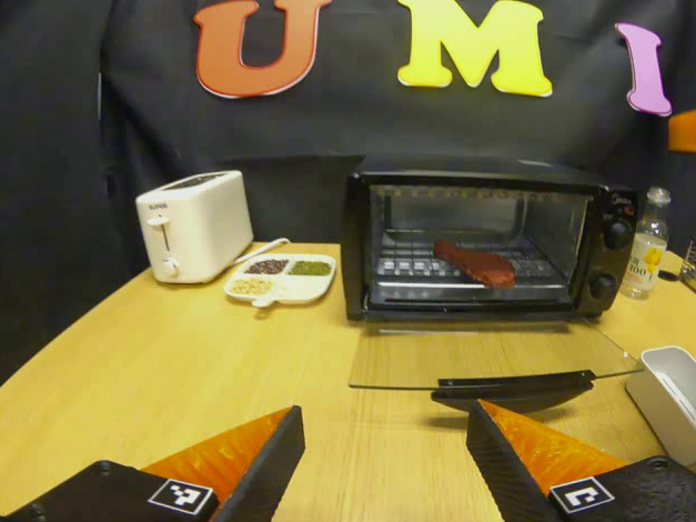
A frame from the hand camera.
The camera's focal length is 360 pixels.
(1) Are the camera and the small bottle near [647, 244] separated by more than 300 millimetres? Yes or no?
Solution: Yes.
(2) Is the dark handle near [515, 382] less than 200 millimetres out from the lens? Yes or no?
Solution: No.
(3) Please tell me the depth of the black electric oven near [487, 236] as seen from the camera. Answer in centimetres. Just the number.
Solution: 56.4
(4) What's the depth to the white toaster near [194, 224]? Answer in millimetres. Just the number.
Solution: 489
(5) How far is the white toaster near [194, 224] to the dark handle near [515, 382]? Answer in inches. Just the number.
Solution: 18.3
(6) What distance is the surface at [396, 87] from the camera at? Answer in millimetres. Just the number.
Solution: 624
